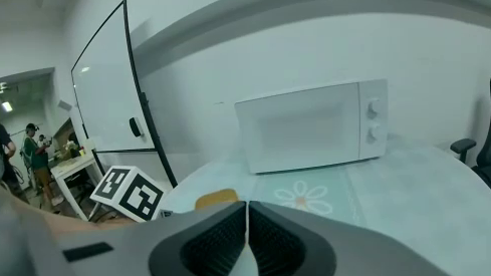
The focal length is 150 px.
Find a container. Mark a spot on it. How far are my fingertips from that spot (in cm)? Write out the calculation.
Where the fingertips would meet: at (242, 201), depth ~ 10.7 cm
Container: at (216, 199), depth ~ 39.3 cm
Ahead = object depth - fingertip depth = 39.3 - 10.7 = 28.6 cm
Right of the fingertips ~ -9.1 cm
Down from the fingertips ~ 13.7 cm
Straight-line distance = sqrt(ahead**2 + right**2 + down**2) = sqrt(28.6**2 + (-9.1)**2 + 13.7**2) = 33.0 cm
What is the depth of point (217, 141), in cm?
100.3
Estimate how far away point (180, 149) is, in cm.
113.0
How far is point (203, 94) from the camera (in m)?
0.92
